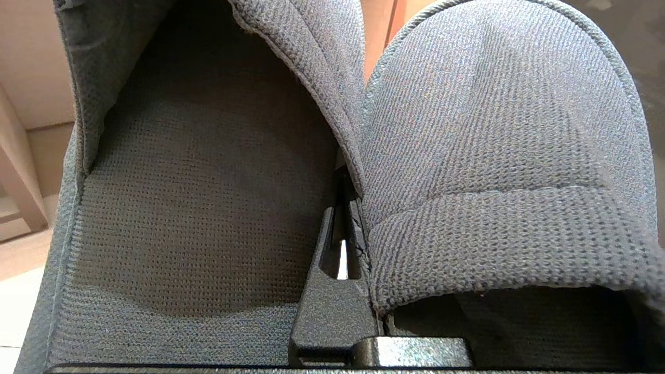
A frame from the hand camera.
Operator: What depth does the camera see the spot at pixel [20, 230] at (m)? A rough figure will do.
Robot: 0.85 meters or so.
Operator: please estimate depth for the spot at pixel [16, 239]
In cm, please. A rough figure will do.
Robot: 83 centimeters, roughly.
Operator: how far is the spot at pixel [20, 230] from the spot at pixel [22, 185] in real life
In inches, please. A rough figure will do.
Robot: Around 5 inches.
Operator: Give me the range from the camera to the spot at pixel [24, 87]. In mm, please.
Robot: Looks like 1112 millimeters.
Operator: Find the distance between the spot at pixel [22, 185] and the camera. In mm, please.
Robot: Estimated at 797 millimeters.
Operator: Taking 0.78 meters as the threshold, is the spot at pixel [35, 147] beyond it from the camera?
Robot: Yep.
